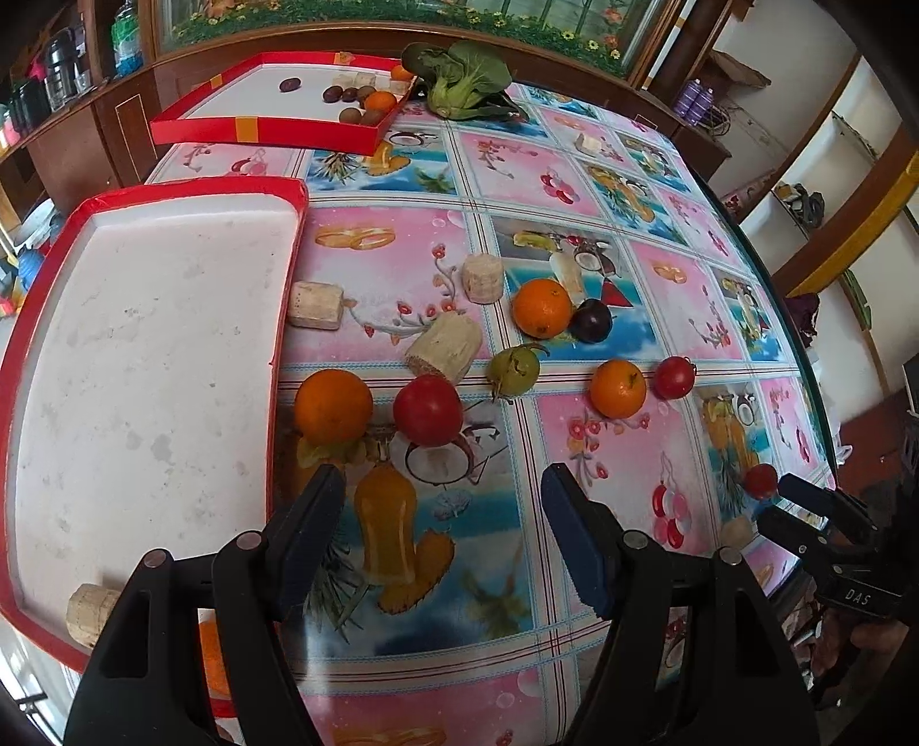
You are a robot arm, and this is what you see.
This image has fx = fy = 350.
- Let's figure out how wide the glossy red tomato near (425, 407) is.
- about 3.0 centimetres
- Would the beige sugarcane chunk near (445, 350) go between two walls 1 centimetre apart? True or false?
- false
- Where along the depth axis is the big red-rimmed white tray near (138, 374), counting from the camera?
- about 14.1 centimetres
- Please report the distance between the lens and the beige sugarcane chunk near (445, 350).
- about 16.7 centimetres
